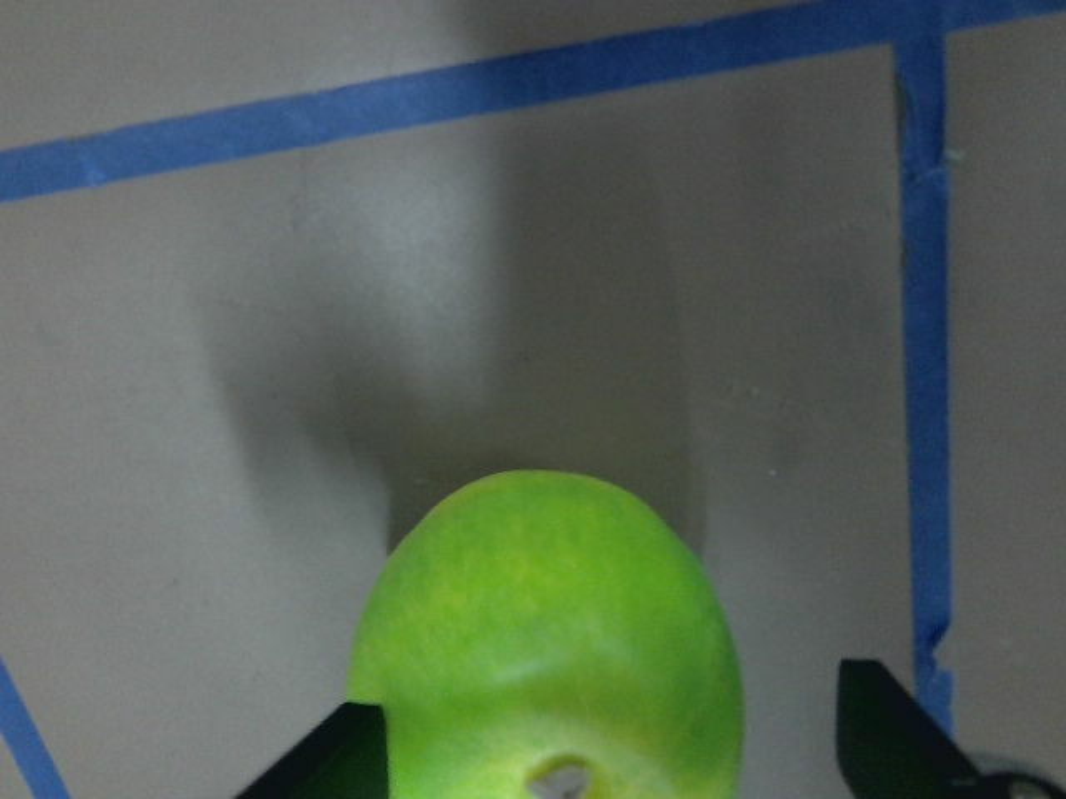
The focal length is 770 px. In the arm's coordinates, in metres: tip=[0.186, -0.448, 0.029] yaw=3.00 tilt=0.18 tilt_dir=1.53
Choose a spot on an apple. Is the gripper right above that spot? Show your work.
Apple: pixel (542, 653)
Where the gripper would land: (585, 591)
Error right in the image ≈ -0.011 m
Error up in the image ≈ 0.026 m (as if seen from straight overhead; perspective puts the point's pixel below the landing spot)
Image right, in the arm's axes = (cos(yaw), sin(yaw)) = (cos(3.00), sin(3.00)) = (-0.990, 0.141)
Image up, in the arm's axes = (-sin(yaw), cos(yaw)) = (-0.141, -0.990)
Move = error right × image right + error up × image up = -0.011 × (-0.990, 0.141) + 0.026 × (-0.141, -0.990) = (0.007, -0.027) m
Target = tip + move = (0.186, -0.448) + (0.007, -0.027) = (0.193, -0.475) m
Distance to move = √(0.007² + (-0.027)²) = 0.028 m
Lined up (within 0.02 m)? 0.028 ≥ 0.02, so no
